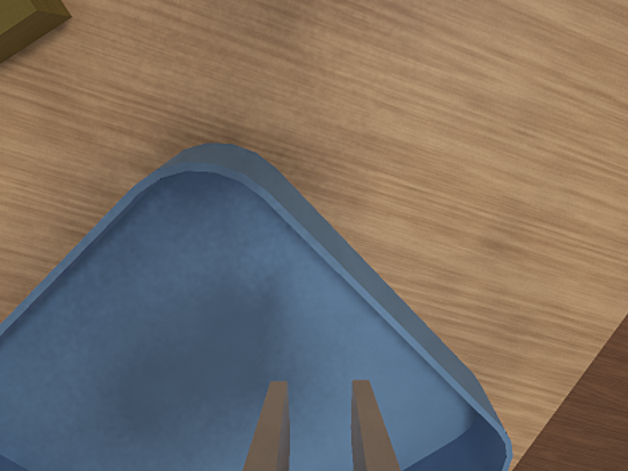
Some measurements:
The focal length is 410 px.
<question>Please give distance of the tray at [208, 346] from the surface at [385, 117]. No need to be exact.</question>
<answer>14 centimeters</answer>
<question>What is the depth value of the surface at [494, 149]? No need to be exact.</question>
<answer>17 centimeters</answer>
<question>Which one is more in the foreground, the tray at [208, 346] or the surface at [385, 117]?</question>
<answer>the surface at [385, 117]</answer>
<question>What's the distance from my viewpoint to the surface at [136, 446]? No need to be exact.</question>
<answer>23 centimeters</answer>
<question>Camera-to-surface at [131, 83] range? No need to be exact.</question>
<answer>16 centimeters</answer>
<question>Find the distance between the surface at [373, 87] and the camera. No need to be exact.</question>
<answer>16 centimeters</answer>
